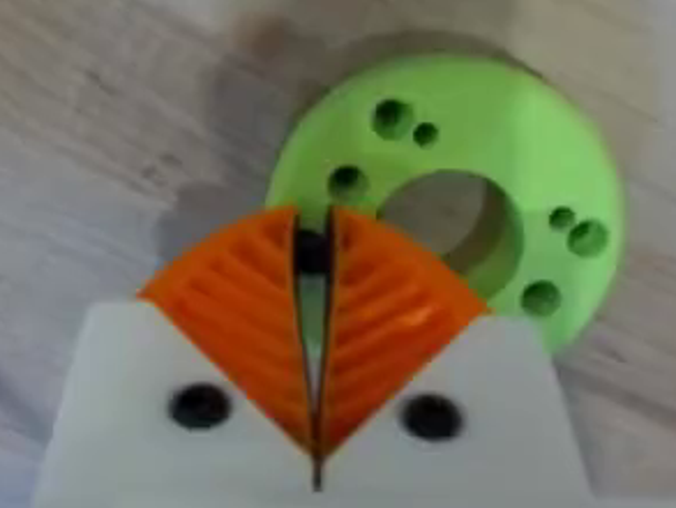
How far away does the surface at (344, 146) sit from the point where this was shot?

around 19.4 cm

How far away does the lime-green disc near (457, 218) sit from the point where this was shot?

around 21.3 cm

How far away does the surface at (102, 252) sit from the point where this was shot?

around 22.3 cm

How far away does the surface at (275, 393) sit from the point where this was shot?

around 16.1 cm

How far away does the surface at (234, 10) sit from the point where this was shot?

around 20.1 cm

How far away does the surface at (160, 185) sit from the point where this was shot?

around 21.7 cm

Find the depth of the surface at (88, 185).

around 21.5 cm

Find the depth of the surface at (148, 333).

around 16.4 cm

